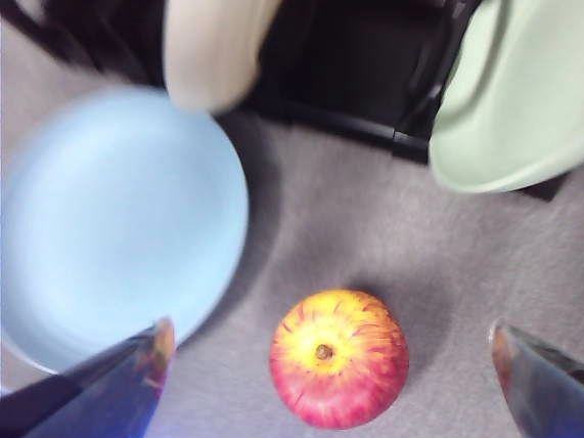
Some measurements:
Before I do anything, I need to know how wide the apple @ 340,356 is. [inches] Roughly is fine.
3 in
When you look at this photo, can you tell me which of the two, the apple @ 340,356 or the blue plate @ 114,220, is positioned farther away from the camera that took it?
The blue plate
Measure the straight-line distance from the rack @ 352,76 to the blue plate @ 114,220. [inches] Roughly is fine.
8 in
